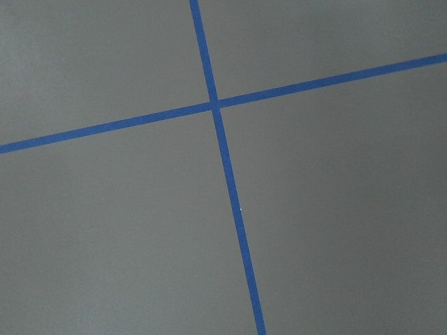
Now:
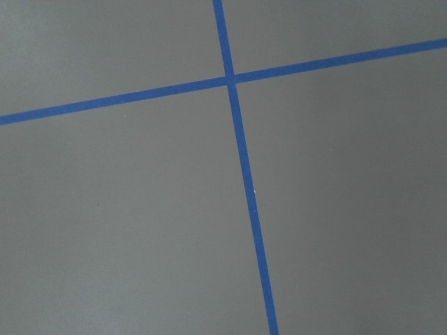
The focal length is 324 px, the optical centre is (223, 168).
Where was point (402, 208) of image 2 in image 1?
[383, 221]
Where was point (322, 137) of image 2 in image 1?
[303, 156]
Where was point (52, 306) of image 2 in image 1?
[50, 325]
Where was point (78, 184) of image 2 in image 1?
[73, 207]
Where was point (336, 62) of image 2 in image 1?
[314, 85]
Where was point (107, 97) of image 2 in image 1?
[99, 124]
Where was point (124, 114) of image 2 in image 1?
[116, 140]
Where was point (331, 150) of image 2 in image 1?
[312, 168]
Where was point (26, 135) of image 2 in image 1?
[24, 162]
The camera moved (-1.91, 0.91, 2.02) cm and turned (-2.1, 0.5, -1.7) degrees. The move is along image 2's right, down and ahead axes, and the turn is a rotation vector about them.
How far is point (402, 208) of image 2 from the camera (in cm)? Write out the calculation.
In image 1: (383, 221)
Lens distortion: small
Without the rotation = (383, 221) rotated by (2.1, -0.5, 1.7) degrees = (377, 213)
Parallax in x = 377 - 402 = -25 px
Pixels from centre = 377 - 223 = 154 px
Depth = (focal length · move right - pixels from centre · move ahead) / parallax = (324 · (-1.91) - 154 · 2.02) / (-25) = (-618.84 - 311.08) / (-25) = -929.92 / (-25) = 37.2 cm
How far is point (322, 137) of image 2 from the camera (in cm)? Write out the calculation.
In image 1: (303, 156)
Lens distortion: small
Without the rotation = (303, 156) rotated by (2.1, -0.5, 1.7) degrees = (301, 146)
Parallax in x = 301 - 322 = -21 px
Pixels from centre = 301 - 223 = 78 px
Depth = (focal length · move right - pixels from centre · move ahead) / parallax = (324 · (-1.91) - 78 · 2.02) / (-21) = (-618.84 - 157.56) / (-21) = -776.4 / (-21) = 37.0 cm
